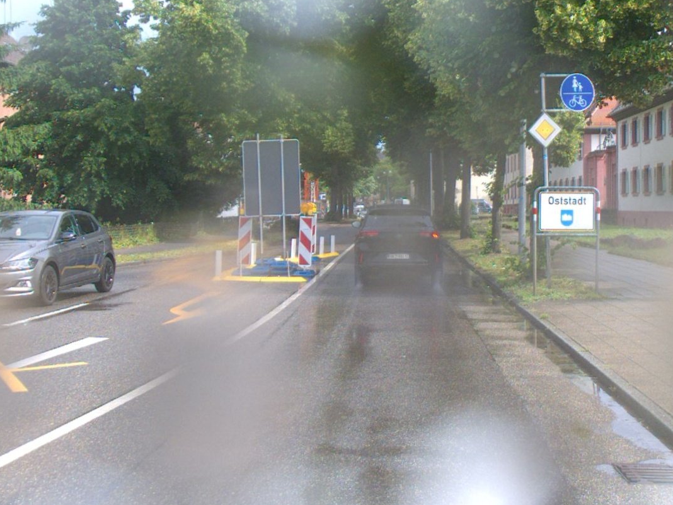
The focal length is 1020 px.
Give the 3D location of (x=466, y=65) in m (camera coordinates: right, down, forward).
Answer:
(2.42, -3.30, 18.71)

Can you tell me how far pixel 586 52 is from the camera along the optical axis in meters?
16.9

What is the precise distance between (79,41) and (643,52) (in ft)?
125

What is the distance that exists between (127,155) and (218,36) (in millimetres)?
13820

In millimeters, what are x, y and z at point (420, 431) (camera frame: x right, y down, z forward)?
(601, 1214, 7259)

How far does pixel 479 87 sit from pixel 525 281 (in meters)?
3.57

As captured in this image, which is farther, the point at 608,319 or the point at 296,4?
the point at 296,4

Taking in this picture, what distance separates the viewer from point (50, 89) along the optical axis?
50.2 meters

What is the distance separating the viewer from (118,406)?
26.4 ft

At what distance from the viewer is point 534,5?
18.0 metres

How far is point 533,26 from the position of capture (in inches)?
704

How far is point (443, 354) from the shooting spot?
1929 cm

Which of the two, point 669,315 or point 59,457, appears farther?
point 669,315

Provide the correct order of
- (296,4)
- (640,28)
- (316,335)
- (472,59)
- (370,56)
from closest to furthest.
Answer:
(640,28)
(472,59)
(316,335)
(296,4)
(370,56)

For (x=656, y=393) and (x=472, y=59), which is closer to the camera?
(x=656, y=393)

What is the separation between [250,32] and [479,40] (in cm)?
2360

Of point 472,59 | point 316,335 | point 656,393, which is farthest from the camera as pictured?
point 316,335

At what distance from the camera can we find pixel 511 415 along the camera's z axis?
7.74m

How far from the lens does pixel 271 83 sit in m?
38.7

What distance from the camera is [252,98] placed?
39663 millimetres

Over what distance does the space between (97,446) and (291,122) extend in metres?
33.3

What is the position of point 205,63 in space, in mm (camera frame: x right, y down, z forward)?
(-4677, -6425, 36501)

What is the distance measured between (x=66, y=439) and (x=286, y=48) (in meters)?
34.2
